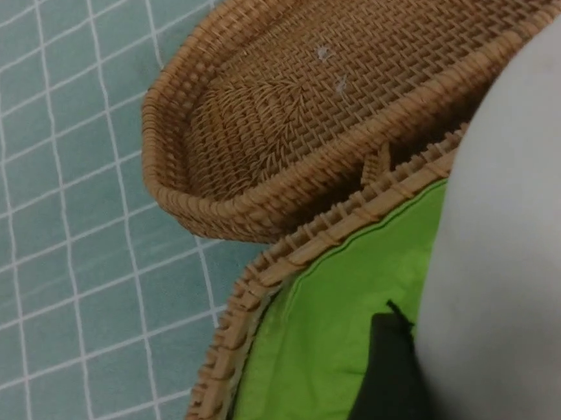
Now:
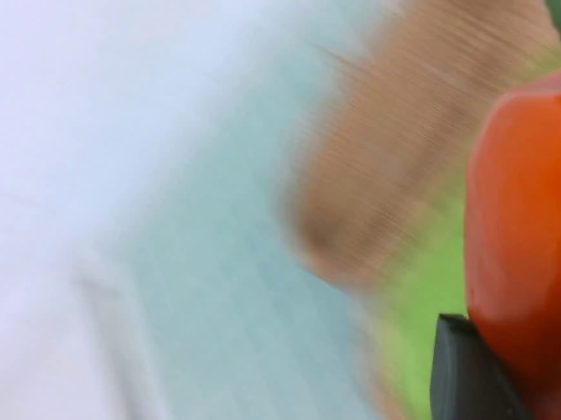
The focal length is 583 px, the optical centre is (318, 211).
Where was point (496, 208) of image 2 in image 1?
moved
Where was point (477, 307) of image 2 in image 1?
moved
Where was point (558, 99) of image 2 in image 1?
moved
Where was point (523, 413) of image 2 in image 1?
on the gripper
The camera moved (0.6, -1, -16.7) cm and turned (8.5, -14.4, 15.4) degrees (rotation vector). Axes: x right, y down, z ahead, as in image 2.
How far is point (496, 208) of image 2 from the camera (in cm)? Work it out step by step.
Same point in image 1: it moved, so can't triangulate
Depth by eye ~ 8.7 cm
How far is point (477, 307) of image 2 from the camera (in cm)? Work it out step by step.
Same point in image 1: it moved, so can't triangulate
Depth by eye ~ 10.0 cm
